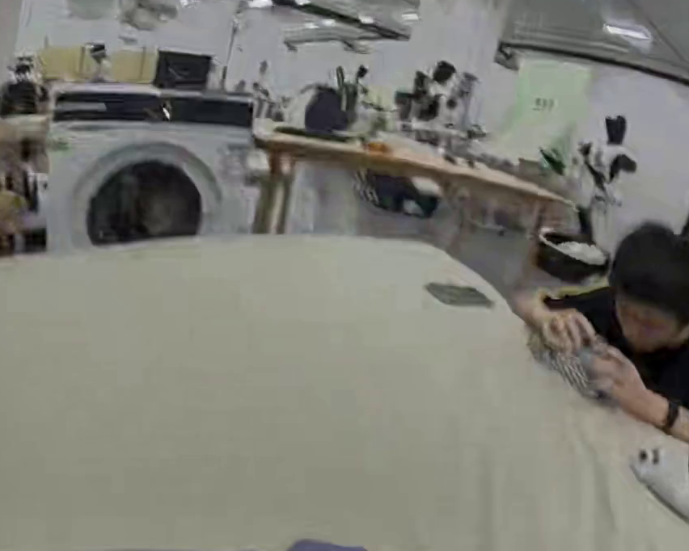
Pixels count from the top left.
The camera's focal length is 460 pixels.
Input: How long would a straight line from the spot at pixel (205, 216) to the spot at pixel (222, 337) be, in m?
Output: 0.91 metres
Input: What is the true 3D distance from the spot at pixel (674, 336) to the spot at pixel (1, 214), in m?
Output: 1.90 metres
Input: Estimate the distance from the camera to the spot at pixel (674, 336). (Unit: m)
Output: 0.73 metres
Input: I need to know: is the spot at pixel (406, 279) nearer the camera than the spot at pixel (222, 337) is?
Output: no
